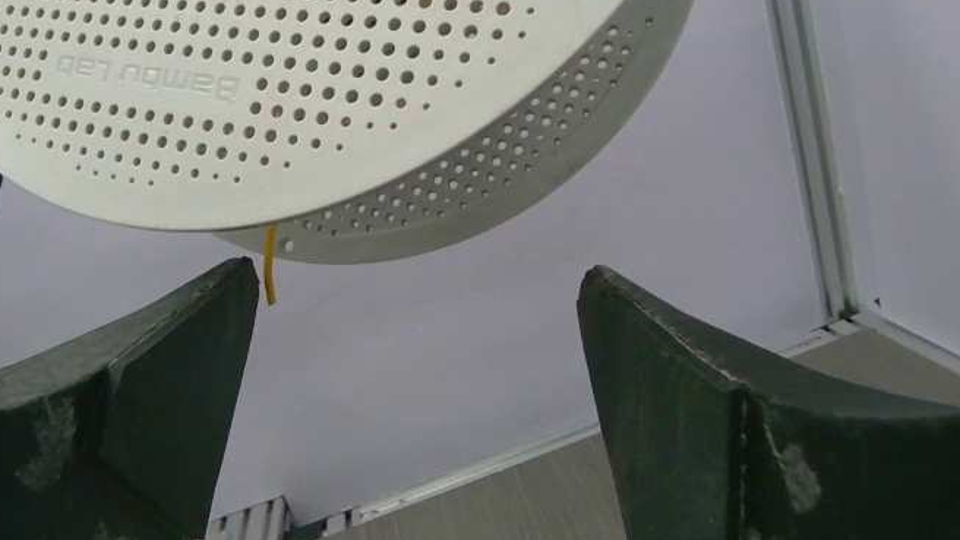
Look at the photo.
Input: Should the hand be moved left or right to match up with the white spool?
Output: left
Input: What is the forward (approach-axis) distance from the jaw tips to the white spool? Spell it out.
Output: ten millimetres
